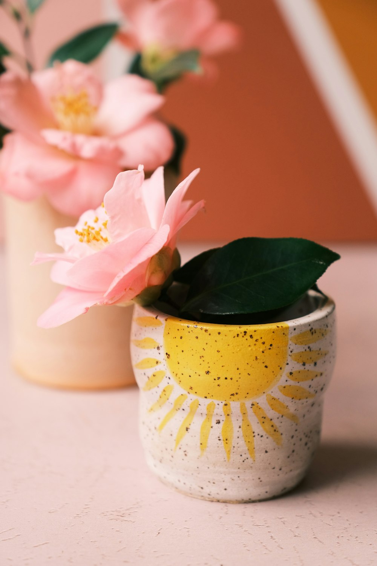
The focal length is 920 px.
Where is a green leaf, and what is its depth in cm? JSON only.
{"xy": [257, 275], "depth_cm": 36.9}
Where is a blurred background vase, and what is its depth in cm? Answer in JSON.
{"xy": [35, 293], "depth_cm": 48.8}
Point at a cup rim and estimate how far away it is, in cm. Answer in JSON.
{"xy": [294, 321], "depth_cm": 35.4}
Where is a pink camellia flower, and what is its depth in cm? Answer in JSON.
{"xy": [120, 247], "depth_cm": 33.6}
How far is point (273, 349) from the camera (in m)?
0.350
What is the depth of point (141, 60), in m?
0.519
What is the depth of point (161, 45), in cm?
51.1
